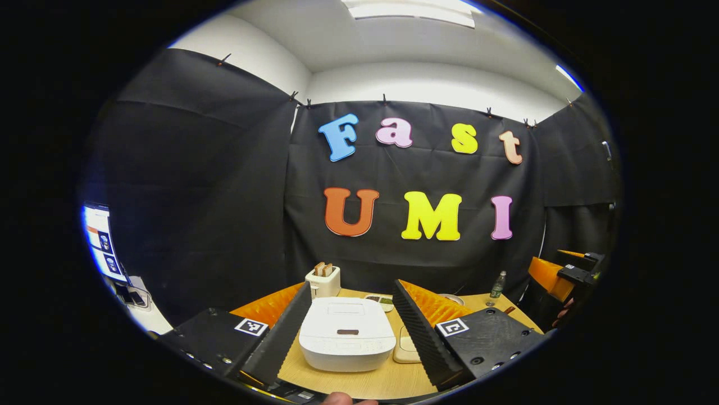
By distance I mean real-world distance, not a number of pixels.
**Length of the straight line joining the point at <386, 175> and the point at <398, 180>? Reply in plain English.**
Somewhere around 3 in.

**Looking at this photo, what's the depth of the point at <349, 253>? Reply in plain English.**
38 in or so.

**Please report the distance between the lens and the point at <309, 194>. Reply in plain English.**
Depth: 40 in.

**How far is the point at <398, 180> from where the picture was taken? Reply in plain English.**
38 in, roughly.

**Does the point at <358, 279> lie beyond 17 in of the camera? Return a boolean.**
true

